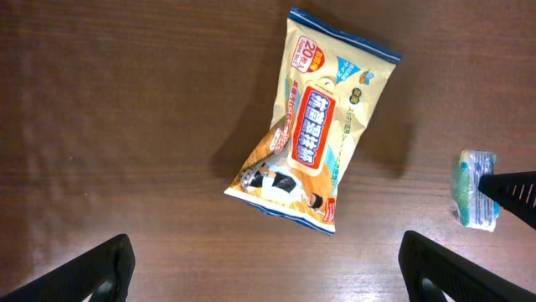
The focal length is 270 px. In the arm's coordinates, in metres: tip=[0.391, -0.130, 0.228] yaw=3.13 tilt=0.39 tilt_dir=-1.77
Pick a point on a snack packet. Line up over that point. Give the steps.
Snack packet: at (337, 68)
Going straight down, the gripper lands at: (253, 170)
Gap right in the picture ≈ 0.093 m
Gap up in the picture ≈ 0.113 m
Picture right, in the arm's axes = (cos(yaw), sin(yaw)) = (cos(3.13), sin(3.13)) = (-1.000, 0.012)
Picture up, in the arm's axes = (-sin(yaw), cos(yaw)) = (-0.012, -1.000)
Move = gap right × picture right + gap up × picture up = 0.093 × (-1.000, 0.012) + 0.113 × (-0.012, -1.000) = (-0.094, -0.112) m
Goal = tip + move = (0.391, -0.130) + (-0.094, -0.112) = (0.297, -0.242) m
Distance to move = √((-0.094)² + (-0.112)²) = 0.146 m
Already lined up (within 0.02 m)? 0.146 ≥ 0.02, so no
